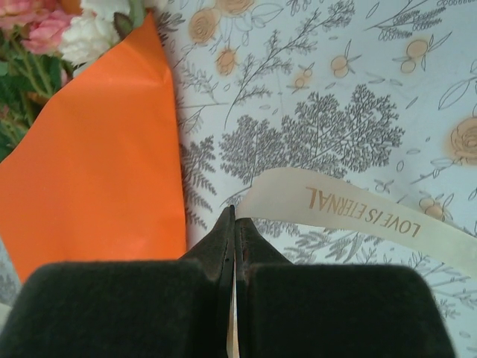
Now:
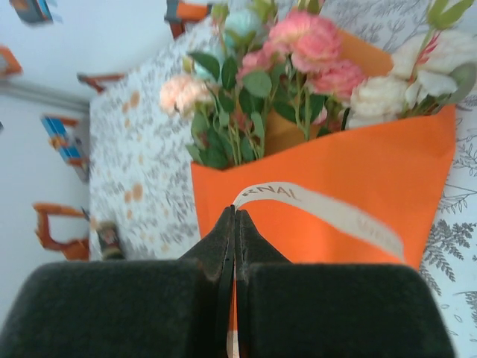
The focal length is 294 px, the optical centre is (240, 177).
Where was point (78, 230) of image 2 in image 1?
out of view
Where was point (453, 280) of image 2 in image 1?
[215, 194]
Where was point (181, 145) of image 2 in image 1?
out of view
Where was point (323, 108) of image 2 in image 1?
[59, 68]
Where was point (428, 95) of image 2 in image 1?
[115, 23]
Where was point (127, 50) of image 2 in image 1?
out of view
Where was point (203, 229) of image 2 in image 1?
[21, 235]
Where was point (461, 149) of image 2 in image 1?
[183, 69]
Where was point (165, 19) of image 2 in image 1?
out of view
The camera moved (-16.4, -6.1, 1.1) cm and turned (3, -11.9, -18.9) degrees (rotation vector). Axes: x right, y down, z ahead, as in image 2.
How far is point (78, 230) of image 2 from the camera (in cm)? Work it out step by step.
Same point in image 1: out of view, so can't triangulate
Depth by eye ≈ 78.4 cm
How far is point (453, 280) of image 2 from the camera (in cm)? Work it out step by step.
Same point in image 1: (215, 194)
Lens distortion: small
With the camera's turn undone = (215, 194) rotated by (-3, 11.9, 18.9) degrees = (268, 210)
Disparity in x = 268 - 453 = -185 px
Pixels from centre = 268 - 240 = 28 px
Depth = (focal length × move right - pixels from centre × move ahead) / disparity = (294 × (-16.4) - 28 × 1.1) / (-185) = (-4821.6 - 30.8) / (-185) = -4852.4 / (-185) = 26.2 cm
